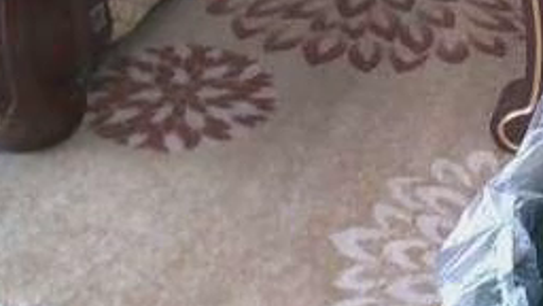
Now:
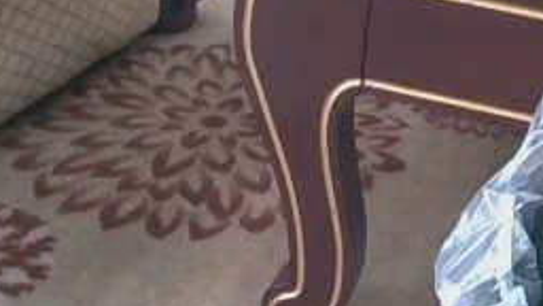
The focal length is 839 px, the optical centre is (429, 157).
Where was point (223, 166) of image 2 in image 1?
[405, 5]
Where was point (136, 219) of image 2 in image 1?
[339, 55]
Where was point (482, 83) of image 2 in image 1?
out of view
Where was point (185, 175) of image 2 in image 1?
[371, 14]
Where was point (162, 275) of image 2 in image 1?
[380, 103]
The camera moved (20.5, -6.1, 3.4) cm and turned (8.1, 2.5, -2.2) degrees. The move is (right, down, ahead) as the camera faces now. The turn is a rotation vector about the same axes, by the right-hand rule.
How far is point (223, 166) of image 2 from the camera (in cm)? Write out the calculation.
Same point in image 1: (405, 5)
Lens distortion: small
With the camera's turn undone = (405, 5) rotated by (-8.1, -2.5, 2.2) degrees = (372, 124)
Shift in x = 372 - 223 = 149 px
Pixels from centre = 372 - 429 = -57 px
Depth = (focal length · move right - pixels from centre · move ahead) / shift = (839 · 20.5 - (-57) · 3.4) / 149 = (17199.5 - (-193.8)) / 149 = 17393.3 / 149 = 116.7 cm
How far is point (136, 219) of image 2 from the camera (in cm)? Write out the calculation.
Same point in image 1: (339, 55)
Lens distortion: small
With the camera's turn undone = (339, 55) rotated by (-8.1, -2.5, 2.2) degrees = (304, 170)
Shift in x = 304 - 136 = 168 px
Pixels from centre = 304 - 429 = -125 px
Depth = (focal length · move right - pixels from centre · move ahead) / shift = (839 · 20.5 - (-125) · 3.4) / 168 = (17199.5 - (-425)) / 168 = 17624.5 / 168 = 104.9 cm
